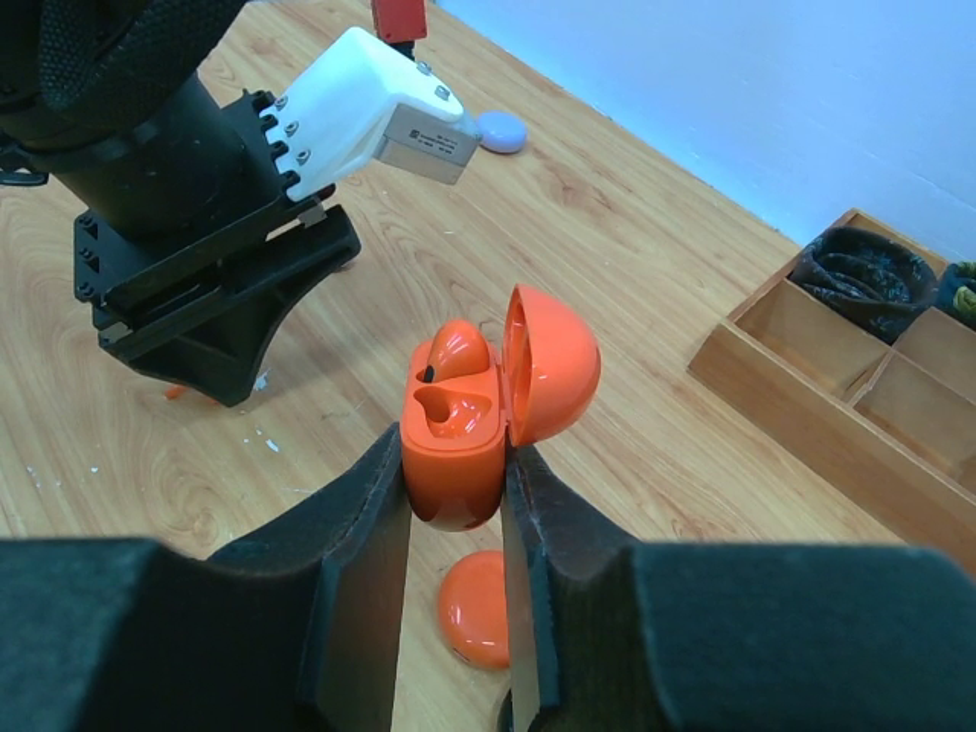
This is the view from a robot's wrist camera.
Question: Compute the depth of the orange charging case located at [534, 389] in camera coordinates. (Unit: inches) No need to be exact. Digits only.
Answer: 4

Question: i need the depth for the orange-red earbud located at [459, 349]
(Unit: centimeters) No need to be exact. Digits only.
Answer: 13

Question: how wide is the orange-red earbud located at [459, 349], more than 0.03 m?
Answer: No.

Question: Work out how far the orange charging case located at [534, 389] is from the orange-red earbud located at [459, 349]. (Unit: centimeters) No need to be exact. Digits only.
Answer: 3

